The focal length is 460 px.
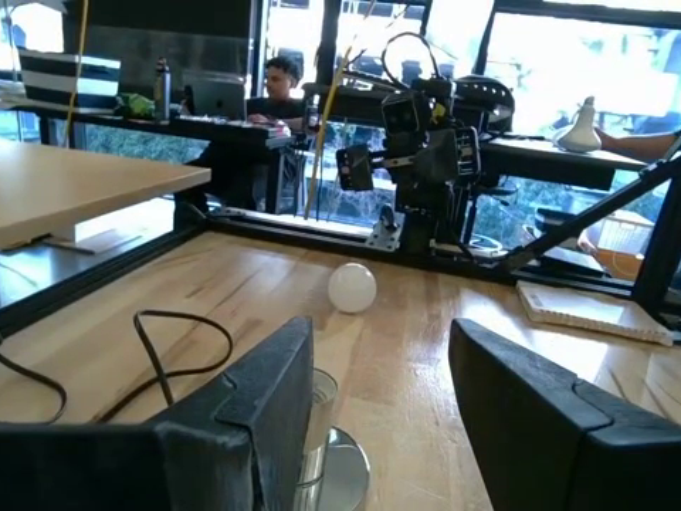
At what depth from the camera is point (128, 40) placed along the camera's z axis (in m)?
3.401

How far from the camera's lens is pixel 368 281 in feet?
1.834

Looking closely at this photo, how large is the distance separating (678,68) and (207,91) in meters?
2.795

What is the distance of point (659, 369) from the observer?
52.3cm

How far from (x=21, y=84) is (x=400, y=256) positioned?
2.572 m

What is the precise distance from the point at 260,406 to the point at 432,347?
46.2 centimetres

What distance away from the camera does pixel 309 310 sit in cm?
55.7

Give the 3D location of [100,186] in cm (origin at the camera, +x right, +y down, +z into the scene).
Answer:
(-39.7, -11.3, 74.8)

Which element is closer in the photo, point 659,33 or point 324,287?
point 324,287

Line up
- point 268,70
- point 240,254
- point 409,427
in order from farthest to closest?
point 268,70
point 240,254
point 409,427

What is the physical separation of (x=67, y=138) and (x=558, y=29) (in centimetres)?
298.2

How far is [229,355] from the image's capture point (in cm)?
43.7

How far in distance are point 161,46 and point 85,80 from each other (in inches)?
54.82

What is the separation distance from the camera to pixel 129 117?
7.550 ft

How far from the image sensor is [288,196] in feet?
8.725

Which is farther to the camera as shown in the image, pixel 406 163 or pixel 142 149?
pixel 142 149

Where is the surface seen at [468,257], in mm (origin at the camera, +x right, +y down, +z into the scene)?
(213, 4, 766)

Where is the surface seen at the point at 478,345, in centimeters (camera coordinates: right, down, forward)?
(2.6, 1.7, 8.8)

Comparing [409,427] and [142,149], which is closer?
[409,427]

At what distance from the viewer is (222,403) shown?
0.214ft

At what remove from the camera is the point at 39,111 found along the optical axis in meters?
2.241

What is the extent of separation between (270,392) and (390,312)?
0.517 m

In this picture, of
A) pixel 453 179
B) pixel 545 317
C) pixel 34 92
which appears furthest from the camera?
pixel 34 92
